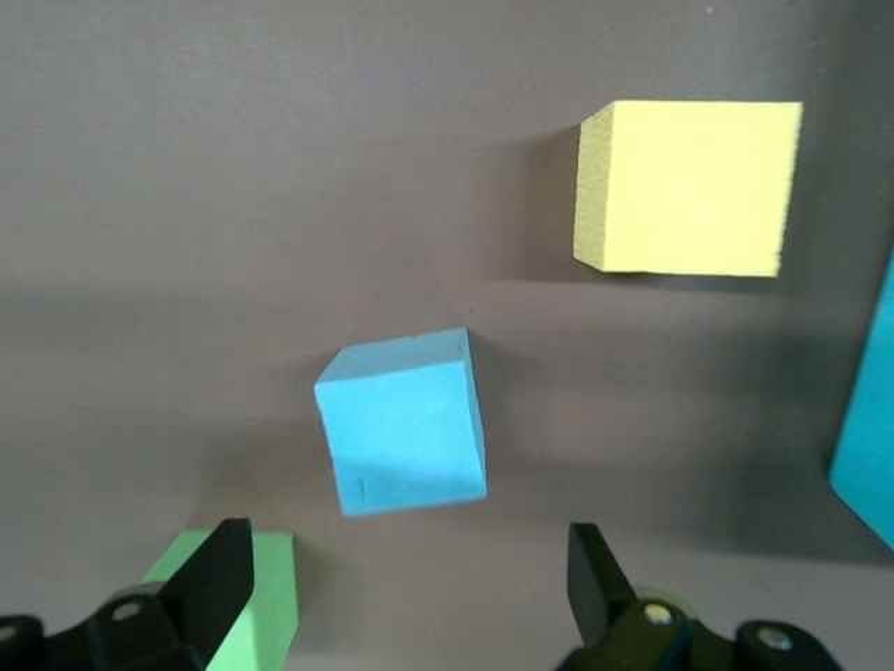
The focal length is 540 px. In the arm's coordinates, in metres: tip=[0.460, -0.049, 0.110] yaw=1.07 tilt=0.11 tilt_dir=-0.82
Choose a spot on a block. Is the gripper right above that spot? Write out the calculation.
Block: pixel (685, 182)
Where the gripper would land: (426, 461)
Gap right in the picture ≈ 0.091 m
Gap up in the picture ≈ 0.105 m
Picture right, in the arm's axes = (cos(yaw), sin(yaw)) = (cos(1.07), sin(1.07)) = (0.480, 0.877)
Picture up, in the arm's axes = (-sin(yaw), cos(yaw)) = (-0.877, 0.480)
Move = gap right × picture right + gap up × picture up = 0.091 × (0.480, 0.877) + 0.105 × (-0.877, 0.480) = (-0.048, 0.130) m
Target = tip + move = (0.460, -0.049) + (-0.048, 0.130) = (0.412, 0.081) m
Distance to move = √((-0.048)² + 0.130²) = 0.139 m
Lined up (within 0.02 m)? 0.139 ≥ 0.02, so no
